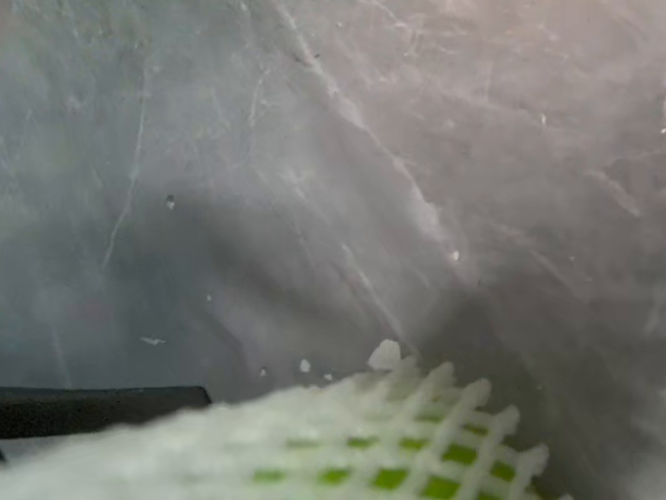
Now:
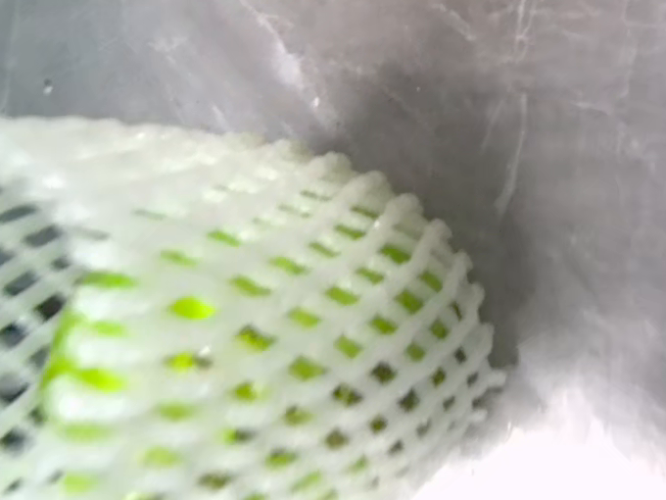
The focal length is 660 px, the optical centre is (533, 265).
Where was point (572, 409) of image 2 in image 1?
out of view
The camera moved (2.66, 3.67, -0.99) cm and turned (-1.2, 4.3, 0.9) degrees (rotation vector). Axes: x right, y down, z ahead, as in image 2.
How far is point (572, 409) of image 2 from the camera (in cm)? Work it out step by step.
Same point in image 1: out of view, so can't triangulate
Depth by eye ~ 15.2 cm
